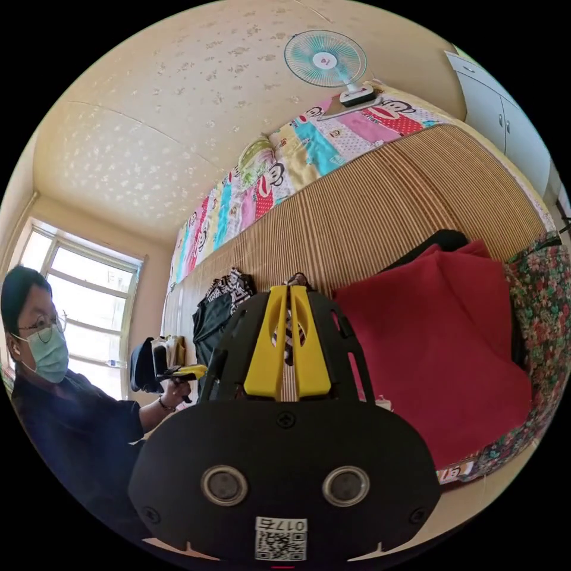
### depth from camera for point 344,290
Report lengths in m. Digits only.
0.260

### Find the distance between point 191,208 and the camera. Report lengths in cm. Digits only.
137.0

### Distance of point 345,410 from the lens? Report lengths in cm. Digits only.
4.6

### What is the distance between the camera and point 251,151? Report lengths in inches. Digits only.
30.0

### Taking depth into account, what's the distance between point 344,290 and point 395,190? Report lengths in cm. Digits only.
30.4

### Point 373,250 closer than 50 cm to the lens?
Yes.

